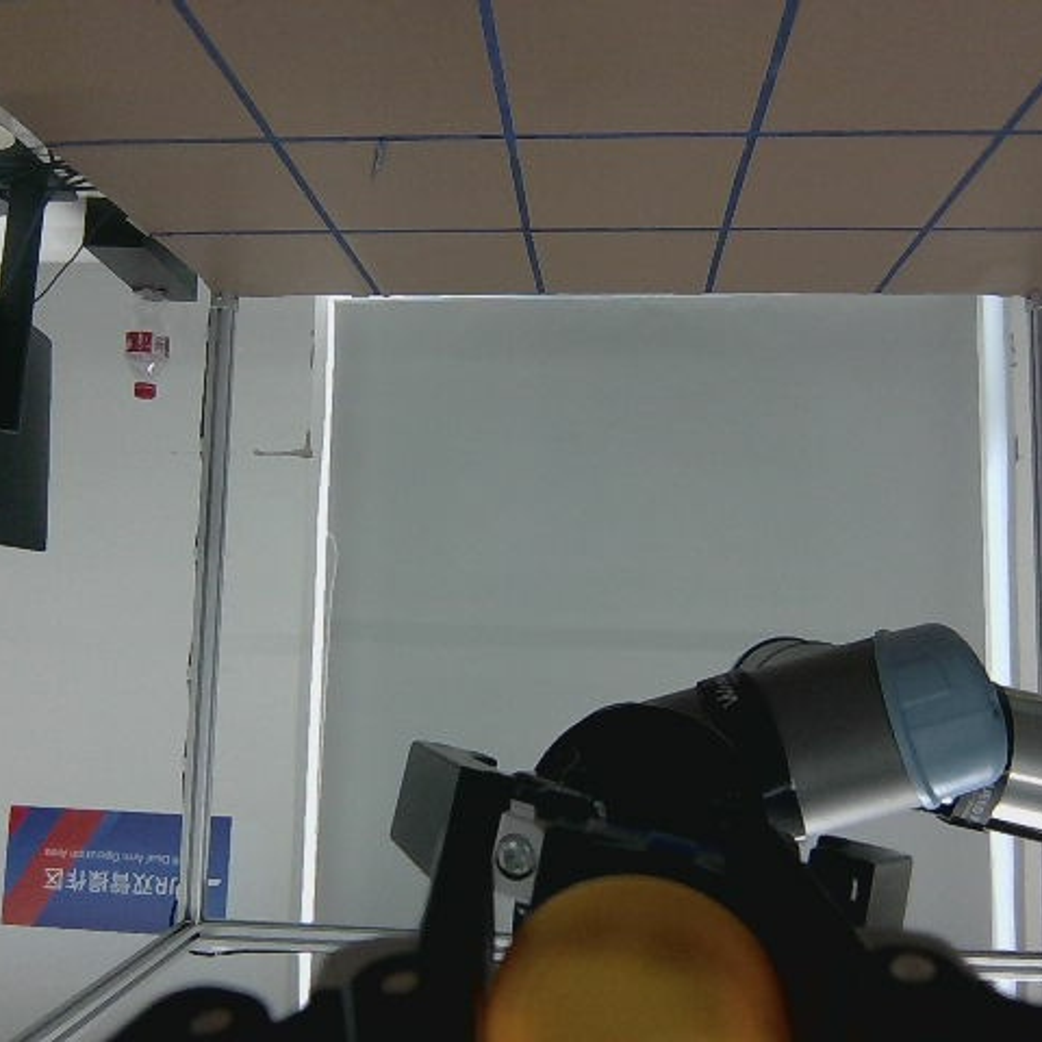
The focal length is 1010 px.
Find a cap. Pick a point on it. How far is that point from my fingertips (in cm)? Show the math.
Where the fingertips would meet: at (612, 884), depth: about 16.0 cm
Cap: at (632, 964), depth: about 12.2 cm
Ahead = object depth - fingertip depth = 12.2 - 16.0 = -3.8 cm
Right of the fingertips: about 0.0 cm
Down from the fingertips: about -0.4 cm
Total distance = sqrt(ahead^2 + right^2 + down^2) = sqrt((-3.8)^2 + 0.0^2 + (-0.4)^2) = 3.8 cm
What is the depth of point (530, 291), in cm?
146.0
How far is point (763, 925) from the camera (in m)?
0.133
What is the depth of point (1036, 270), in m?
1.348
